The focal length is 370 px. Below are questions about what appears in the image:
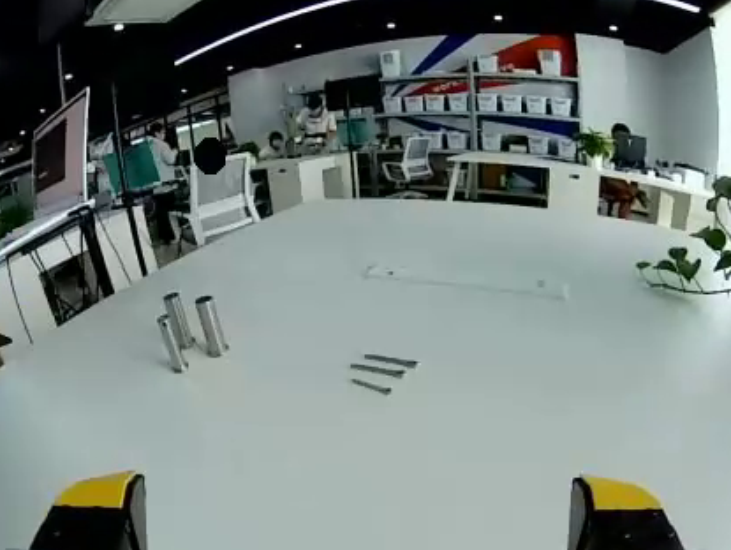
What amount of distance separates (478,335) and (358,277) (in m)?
0.22

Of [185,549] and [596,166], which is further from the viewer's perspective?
[596,166]

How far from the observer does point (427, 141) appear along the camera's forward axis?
4525 millimetres

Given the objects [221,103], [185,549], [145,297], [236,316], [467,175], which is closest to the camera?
[185,549]

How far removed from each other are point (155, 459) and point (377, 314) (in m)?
0.29

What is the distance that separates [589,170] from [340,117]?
302.7 cm

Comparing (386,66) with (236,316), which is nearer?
(236,316)

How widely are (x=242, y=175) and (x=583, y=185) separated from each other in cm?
237.1

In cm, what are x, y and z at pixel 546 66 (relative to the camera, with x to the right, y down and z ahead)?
(232.6, -271.5, 383.3)

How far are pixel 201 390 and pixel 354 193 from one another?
3978 mm

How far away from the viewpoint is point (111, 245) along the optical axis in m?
1.80

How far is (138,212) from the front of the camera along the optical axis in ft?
6.14

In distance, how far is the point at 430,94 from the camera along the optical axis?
189.70 inches

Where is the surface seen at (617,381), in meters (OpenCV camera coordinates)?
(0.239, 0.092, 0.284)

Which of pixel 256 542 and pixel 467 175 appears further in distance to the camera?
pixel 467 175

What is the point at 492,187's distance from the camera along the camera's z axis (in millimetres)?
4662

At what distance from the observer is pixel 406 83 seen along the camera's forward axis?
5000 mm

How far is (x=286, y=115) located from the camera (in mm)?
5692

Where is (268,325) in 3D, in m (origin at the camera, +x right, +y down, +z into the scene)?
(-0.115, 0.059, 0.433)

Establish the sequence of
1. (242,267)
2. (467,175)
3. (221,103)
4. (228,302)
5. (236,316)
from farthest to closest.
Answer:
(221,103), (467,175), (242,267), (228,302), (236,316)

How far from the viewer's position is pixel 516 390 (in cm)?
29.4

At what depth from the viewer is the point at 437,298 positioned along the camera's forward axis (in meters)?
0.47

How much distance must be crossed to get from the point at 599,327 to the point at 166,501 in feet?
1.52
